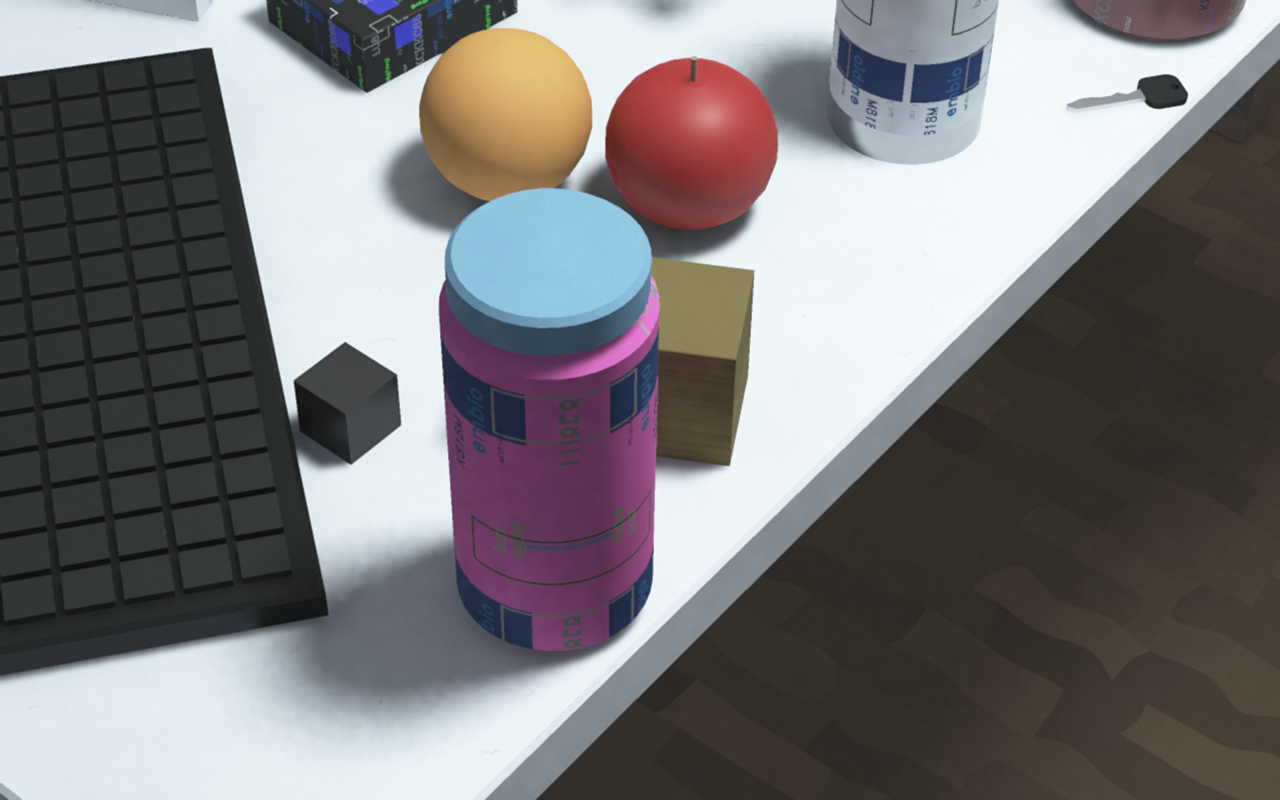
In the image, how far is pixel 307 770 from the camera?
2.462 feet

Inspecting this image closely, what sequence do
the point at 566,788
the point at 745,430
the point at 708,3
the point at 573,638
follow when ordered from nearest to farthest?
1. the point at 573,638
2. the point at 745,430
3. the point at 708,3
4. the point at 566,788

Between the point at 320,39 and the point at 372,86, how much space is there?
3.1 cm

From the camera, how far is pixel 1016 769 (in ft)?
5.768

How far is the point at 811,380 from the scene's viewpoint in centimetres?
87.4

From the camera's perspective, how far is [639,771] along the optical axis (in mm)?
1753

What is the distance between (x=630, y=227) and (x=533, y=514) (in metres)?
0.094

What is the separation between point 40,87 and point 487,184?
0.194 meters

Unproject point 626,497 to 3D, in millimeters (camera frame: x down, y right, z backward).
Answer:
(30, -4, -740)

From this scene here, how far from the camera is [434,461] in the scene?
0.844 meters

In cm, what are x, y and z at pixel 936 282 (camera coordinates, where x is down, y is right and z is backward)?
(-4.4, 11.2, -91.2)

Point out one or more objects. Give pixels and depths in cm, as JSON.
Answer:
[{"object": "jar", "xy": [551, 416], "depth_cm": 70.0}, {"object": "keyboard", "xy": [137, 374], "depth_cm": 84.8}]

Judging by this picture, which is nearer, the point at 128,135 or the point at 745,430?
the point at 745,430

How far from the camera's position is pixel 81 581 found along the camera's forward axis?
0.781 metres

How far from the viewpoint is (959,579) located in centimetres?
188.5

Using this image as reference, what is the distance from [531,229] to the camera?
705mm

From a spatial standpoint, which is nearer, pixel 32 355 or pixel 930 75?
pixel 32 355

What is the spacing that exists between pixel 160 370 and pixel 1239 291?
145.3 centimetres
